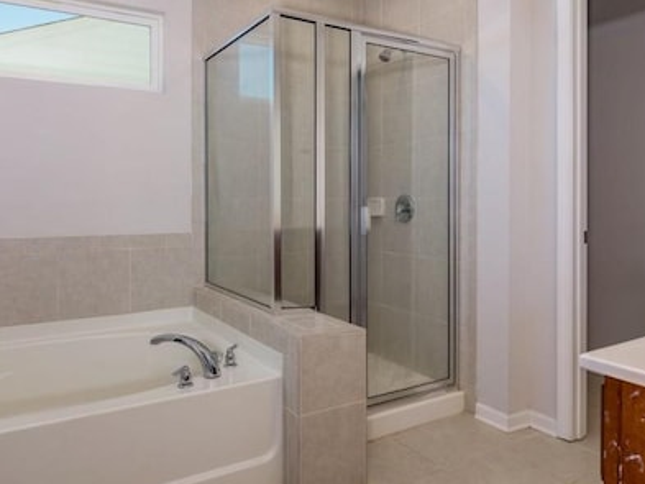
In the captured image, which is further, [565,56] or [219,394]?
[565,56]

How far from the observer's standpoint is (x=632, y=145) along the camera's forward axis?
3301mm

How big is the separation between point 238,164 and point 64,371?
129cm

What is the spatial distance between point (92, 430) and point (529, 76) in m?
2.40

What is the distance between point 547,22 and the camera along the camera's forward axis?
2511 mm

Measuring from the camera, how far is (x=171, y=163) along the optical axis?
9.35ft

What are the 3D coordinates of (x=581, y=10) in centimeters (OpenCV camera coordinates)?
(117, -105, 240)

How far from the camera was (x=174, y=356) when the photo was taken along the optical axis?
8.56 feet

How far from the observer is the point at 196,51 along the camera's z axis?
2.88 meters

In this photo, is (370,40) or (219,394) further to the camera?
(370,40)

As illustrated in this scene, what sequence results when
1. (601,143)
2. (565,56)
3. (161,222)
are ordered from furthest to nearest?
(601,143) > (161,222) > (565,56)

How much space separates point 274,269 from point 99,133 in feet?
3.86

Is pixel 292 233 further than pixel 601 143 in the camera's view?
No

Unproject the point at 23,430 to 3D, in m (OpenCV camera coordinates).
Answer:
(-0.88, 0.55, 1.56)

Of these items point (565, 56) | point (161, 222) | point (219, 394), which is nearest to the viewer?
point (219, 394)

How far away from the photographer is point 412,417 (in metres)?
2.67

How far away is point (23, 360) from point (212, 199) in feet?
3.93

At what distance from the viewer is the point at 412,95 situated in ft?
9.31

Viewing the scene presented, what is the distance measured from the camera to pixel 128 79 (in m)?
2.78

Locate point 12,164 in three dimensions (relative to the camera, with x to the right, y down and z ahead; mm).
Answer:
(-1464, -365, 2435)

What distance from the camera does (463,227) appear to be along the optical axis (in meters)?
2.84

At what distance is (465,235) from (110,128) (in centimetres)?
192

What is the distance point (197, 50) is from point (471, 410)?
95.9 inches
